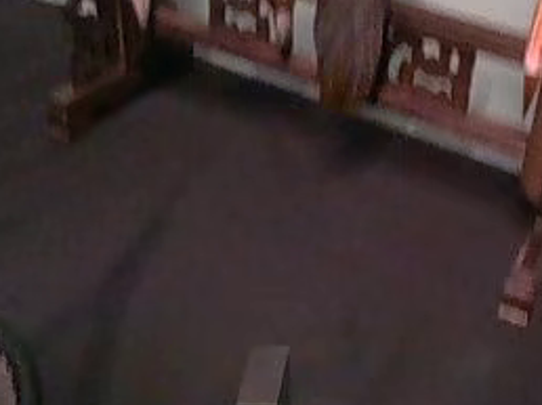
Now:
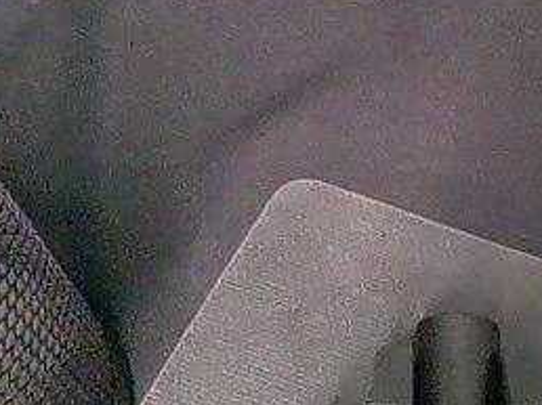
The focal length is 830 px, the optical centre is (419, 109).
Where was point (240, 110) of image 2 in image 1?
out of view
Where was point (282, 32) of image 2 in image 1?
[257, 346]
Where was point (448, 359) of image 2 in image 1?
out of view
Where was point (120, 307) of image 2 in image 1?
out of view
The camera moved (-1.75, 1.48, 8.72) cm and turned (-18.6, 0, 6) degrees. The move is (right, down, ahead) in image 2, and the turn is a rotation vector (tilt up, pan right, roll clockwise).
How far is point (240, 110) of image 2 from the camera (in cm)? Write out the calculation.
Match in image 1: out of view, so can't triangulate
Depth ≈ 23.7 cm
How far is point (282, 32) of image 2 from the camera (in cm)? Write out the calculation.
Match in image 1: (257, 346)
Lens distortion: small
Corrected for the turn = (257, 346) rotated by (18.6, 0, -6) degrees = (274, 86)
Shift in y = 86 - 32 = 54 px
Pixels from centre = 86 - 109 = -23 px
Depth = (focal length × move down - pixels from centre × move ahead) / shift = (830 × 1.48 - (-23) × 8.72) / 54 = (1228.4 - (-200.56)) / 54 = 1428.96 / 54 = 26.5 cm
